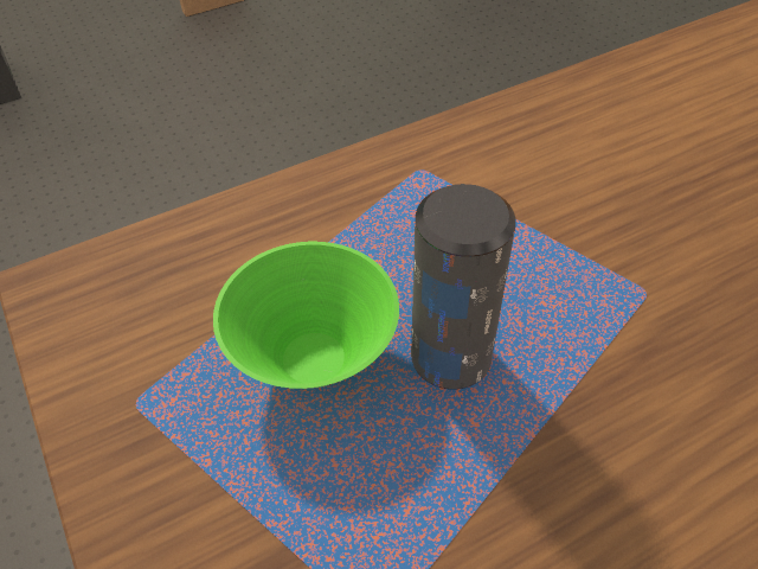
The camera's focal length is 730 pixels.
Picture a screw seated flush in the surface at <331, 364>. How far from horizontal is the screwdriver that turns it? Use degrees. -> approximately 90 degrees
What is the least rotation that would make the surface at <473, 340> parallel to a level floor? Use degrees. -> approximately 90 degrees
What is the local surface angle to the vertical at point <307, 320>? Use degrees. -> approximately 33 degrees
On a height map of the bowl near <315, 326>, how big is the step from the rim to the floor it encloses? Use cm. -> approximately 5.2 cm
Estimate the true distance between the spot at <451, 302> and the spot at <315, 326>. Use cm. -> approximately 12.9 cm
